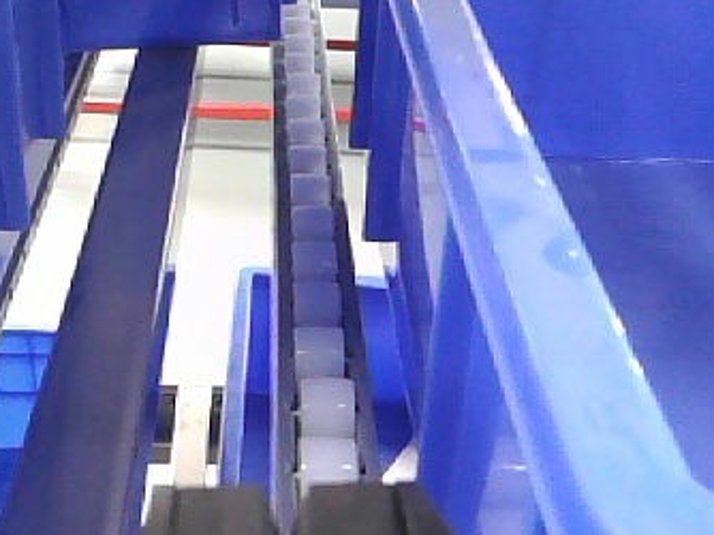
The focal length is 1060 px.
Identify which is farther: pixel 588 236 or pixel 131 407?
pixel 588 236

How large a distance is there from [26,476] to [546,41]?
34.8cm

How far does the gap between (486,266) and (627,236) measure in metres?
0.356

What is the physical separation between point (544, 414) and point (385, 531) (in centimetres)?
5.6

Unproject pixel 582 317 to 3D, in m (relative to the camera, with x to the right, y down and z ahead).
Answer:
(0.034, 0.008, 0.166)

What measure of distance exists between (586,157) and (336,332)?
0.710 feet

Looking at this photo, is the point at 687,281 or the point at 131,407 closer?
the point at 131,407

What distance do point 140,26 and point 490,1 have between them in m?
0.235

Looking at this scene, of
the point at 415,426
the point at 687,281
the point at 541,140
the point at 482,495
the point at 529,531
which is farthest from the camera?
the point at 541,140

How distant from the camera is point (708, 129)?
586 millimetres

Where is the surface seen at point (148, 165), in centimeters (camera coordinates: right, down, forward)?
(-11.0, -5.4, 55.1)

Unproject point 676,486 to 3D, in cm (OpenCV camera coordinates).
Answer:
(3.9, 2.7, 13.5)

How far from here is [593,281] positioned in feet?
0.573

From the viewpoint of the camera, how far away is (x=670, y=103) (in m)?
0.576

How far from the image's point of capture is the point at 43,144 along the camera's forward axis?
0.495 meters

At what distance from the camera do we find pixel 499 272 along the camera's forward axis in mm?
179

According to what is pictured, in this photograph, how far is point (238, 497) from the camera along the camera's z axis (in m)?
0.104

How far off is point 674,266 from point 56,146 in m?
0.301

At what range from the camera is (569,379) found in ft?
0.501

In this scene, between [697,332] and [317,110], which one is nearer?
[697,332]

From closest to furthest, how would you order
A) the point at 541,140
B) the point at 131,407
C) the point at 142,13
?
1. the point at 131,407
2. the point at 541,140
3. the point at 142,13

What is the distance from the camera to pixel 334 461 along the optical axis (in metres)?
0.369

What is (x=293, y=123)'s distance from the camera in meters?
0.589
